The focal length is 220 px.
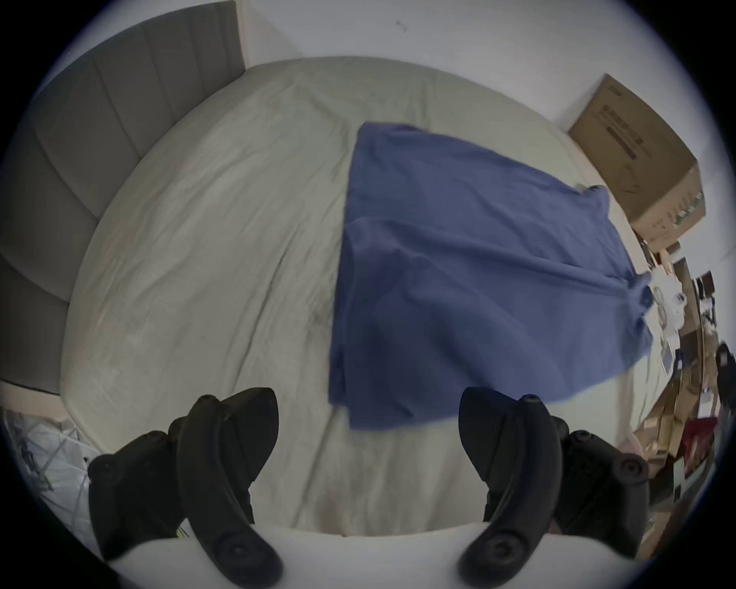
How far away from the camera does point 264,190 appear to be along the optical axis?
194 mm

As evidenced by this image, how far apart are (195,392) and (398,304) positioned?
0.183m

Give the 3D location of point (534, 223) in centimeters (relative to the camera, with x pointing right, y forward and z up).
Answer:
(21.6, 21.9, 9.4)

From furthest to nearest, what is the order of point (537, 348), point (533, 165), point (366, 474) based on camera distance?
point (533, 165) → point (537, 348) → point (366, 474)

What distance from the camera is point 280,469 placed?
0.388 feet

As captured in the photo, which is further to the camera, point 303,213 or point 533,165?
point 533,165

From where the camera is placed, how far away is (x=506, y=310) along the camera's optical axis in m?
0.173

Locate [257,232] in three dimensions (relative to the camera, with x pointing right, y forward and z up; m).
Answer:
(-0.101, 0.177, 0.057)

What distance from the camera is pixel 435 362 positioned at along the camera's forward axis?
0.152 meters

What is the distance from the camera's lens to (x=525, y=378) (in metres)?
0.150

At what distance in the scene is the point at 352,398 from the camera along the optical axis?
0.463 feet

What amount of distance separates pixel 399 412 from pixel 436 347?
0.180 feet

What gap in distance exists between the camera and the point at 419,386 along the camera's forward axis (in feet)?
0.477

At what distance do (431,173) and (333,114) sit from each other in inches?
7.55

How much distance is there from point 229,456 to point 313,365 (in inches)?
3.86

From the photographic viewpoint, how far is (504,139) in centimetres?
30.2

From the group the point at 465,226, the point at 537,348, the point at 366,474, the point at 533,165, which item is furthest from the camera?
the point at 533,165

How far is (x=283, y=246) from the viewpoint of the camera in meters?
0.174

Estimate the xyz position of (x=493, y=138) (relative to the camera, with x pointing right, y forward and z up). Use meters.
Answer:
(0.232, 0.291, 0.290)

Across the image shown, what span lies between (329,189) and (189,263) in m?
0.156

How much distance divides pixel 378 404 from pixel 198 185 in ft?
1.015

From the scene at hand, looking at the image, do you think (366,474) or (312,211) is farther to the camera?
(312,211)

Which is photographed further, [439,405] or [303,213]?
[303,213]
